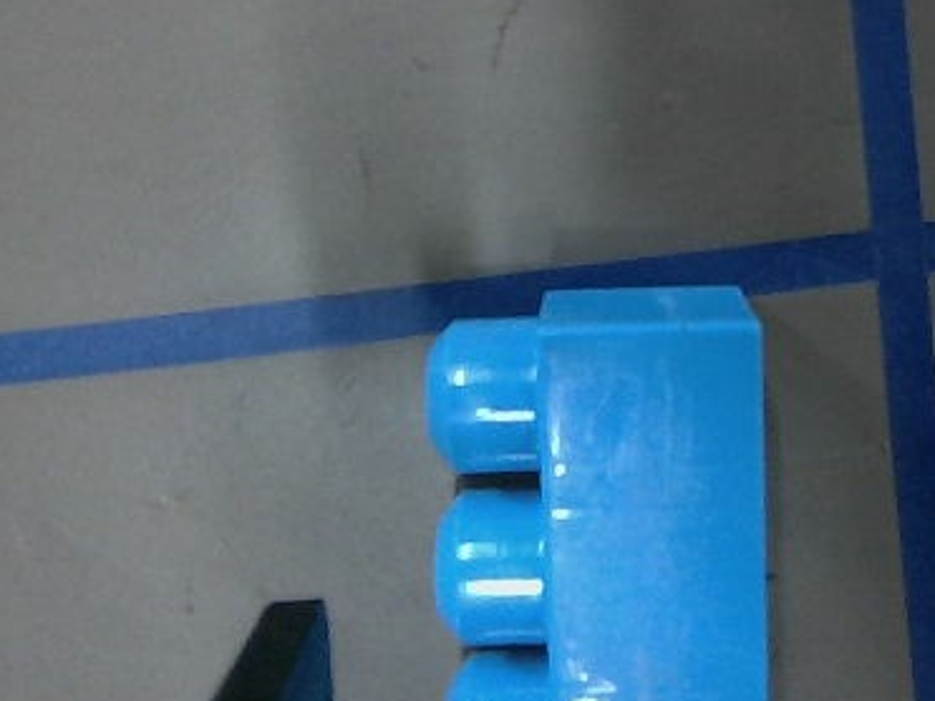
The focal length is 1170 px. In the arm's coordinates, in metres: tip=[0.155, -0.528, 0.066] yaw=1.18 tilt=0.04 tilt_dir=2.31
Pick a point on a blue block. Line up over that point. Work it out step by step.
Blue block: at (606, 583)
Spot straight below the gripper: (676, 522)
Error right in the image ~ -0.013 m
Error up in the image ~ -0.011 m
Image right, in the arm's axes = (cos(yaw), sin(yaw)) = (cos(1.18), sin(1.18)) = (0.381, 0.925)
Image up, in the arm's axes = (-sin(yaw), cos(yaw)) = (-0.925, 0.381)
Move = error right * image right + error up * image up = -0.013 * (0.381, 0.925) + (-0.011) * (-0.925, 0.381) = (0.005, -0.016) m
Target = tip + move = (0.155, -0.528) + (0.005, -0.016) = (0.160, -0.544) m
Distance to move = sqrt(0.005**2 + (-0.016)**2) = 0.017 m
Lined up to begin with (within 0.02 m)? 0.017 < 0.02, so yes
